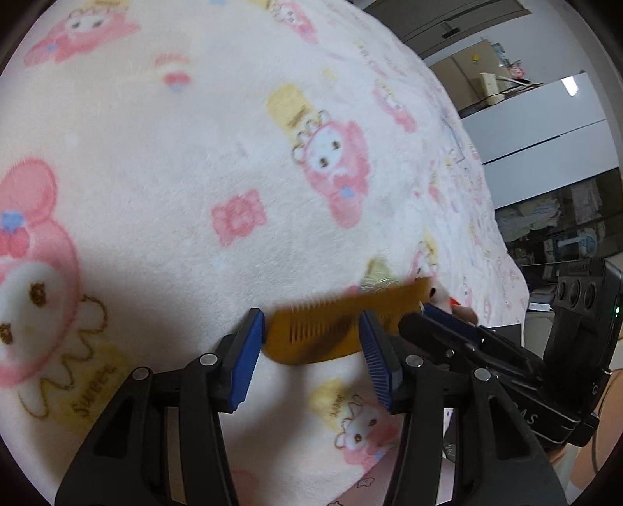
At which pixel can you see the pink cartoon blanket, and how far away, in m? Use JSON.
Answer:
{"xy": [156, 156], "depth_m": 0.076}

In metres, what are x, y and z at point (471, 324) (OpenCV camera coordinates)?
(0.121, 0.052, 0.143)

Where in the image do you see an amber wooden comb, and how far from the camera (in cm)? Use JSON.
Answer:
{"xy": [319, 327], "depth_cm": 12.0}

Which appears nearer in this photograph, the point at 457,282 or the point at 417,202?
the point at 417,202

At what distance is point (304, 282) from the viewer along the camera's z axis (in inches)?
4.81

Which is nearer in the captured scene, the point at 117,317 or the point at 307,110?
the point at 117,317

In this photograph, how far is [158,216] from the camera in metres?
0.08

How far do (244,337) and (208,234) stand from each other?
0.04m

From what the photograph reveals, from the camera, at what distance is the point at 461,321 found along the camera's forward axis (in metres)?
0.14

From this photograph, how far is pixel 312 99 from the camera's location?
0.15 metres

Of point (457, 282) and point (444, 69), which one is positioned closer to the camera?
point (457, 282)

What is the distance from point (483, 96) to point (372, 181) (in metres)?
1.88

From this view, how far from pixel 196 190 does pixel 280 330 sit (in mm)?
72

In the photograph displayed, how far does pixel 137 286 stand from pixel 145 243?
0.61 inches

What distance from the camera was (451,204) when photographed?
1.254 ft

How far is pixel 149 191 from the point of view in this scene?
0.242ft

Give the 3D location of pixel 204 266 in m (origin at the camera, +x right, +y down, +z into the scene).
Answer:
(-0.041, 0.004, 0.087)

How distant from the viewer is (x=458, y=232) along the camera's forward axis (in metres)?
0.36

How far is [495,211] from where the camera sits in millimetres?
1505
